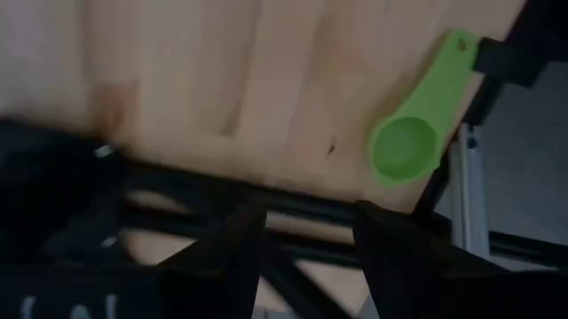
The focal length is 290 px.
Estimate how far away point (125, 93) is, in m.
0.25
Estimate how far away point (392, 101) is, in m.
0.26
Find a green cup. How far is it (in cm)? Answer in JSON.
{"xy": [406, 137], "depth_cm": 26.2}
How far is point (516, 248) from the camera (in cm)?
30.6
